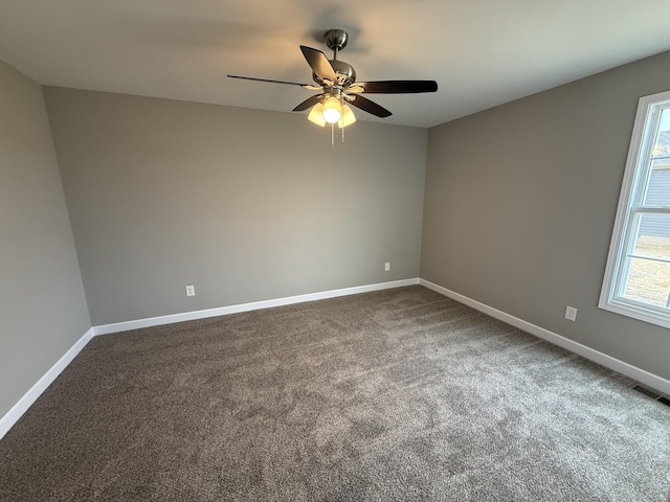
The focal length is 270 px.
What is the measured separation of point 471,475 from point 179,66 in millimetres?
3277

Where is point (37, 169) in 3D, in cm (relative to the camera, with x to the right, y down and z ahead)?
(-242, -66, 221)

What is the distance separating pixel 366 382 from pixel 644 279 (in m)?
2.34

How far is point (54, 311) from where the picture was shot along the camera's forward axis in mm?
2293

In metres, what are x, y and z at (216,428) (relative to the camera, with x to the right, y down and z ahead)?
(-0.75, 1.12, 1.72)

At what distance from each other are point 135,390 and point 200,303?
1.25 metres

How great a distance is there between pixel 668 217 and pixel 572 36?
149cm

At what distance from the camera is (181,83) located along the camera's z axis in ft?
7.81

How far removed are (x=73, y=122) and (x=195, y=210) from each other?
4.05 feet

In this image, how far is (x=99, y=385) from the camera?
2121mm

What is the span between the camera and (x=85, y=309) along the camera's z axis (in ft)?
9.07

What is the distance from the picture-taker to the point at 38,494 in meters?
1.33

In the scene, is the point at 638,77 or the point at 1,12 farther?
the point at 638,77

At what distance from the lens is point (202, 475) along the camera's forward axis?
56.1 inches

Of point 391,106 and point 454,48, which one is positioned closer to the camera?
point 454,48

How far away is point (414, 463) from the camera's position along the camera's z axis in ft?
4.86

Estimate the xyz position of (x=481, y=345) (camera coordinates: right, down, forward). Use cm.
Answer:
(143, 93, 267)

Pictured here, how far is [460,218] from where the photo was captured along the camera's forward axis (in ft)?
12.0

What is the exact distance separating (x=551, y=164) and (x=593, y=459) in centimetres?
234

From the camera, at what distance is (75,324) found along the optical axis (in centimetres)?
258

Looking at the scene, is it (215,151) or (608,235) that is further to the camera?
(215,151)

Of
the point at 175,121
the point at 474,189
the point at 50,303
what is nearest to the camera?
the point at 50,303

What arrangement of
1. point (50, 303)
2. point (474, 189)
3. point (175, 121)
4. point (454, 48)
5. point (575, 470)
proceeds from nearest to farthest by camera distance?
1. point (575, 470)
2. point (454, 48)
3. point (50, 303)
4. point (175, 121)
5. point (474, 189)
